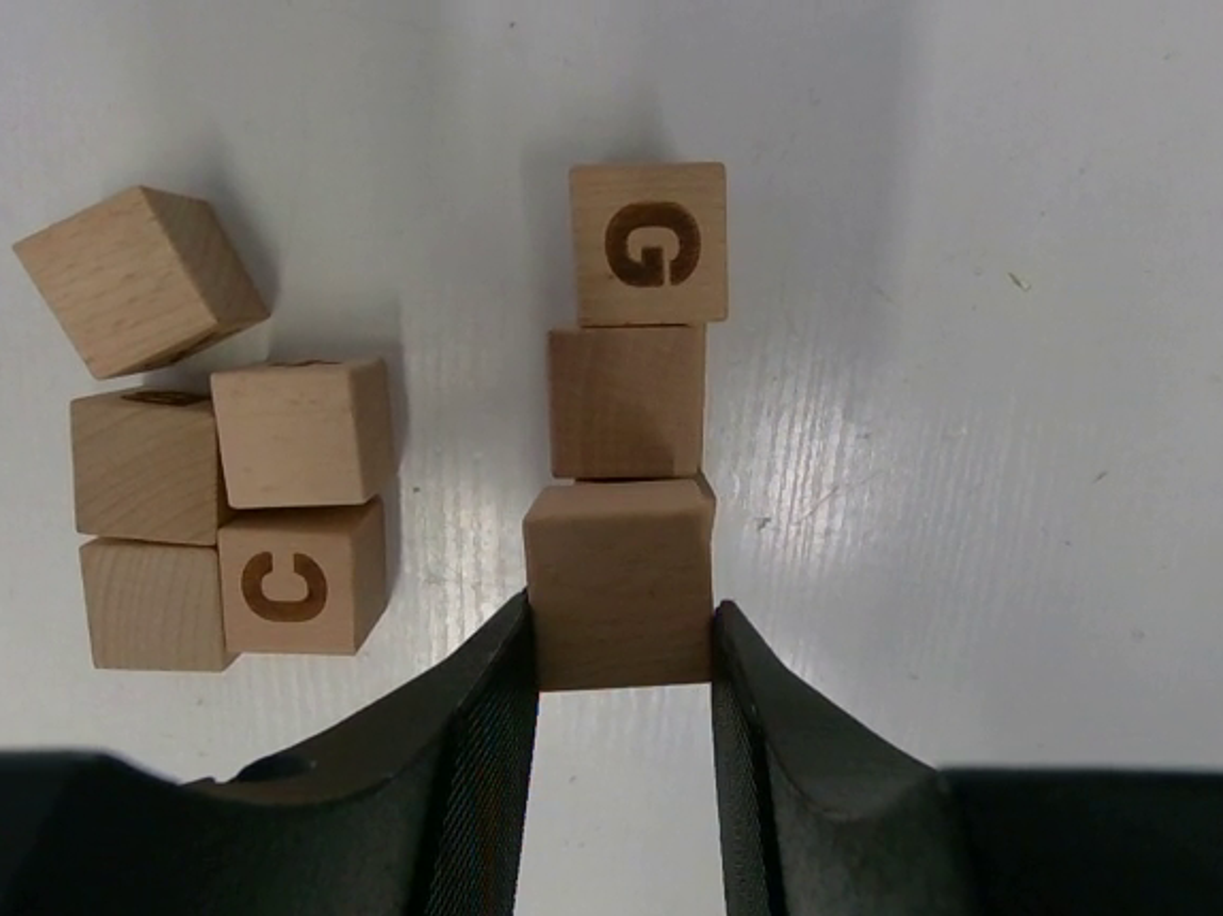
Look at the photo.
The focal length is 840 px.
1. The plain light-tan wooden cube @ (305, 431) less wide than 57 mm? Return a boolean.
true
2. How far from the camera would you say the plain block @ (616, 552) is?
143 mm
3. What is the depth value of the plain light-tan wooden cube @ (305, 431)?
178 mm
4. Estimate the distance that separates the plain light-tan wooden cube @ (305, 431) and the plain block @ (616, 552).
81 mm
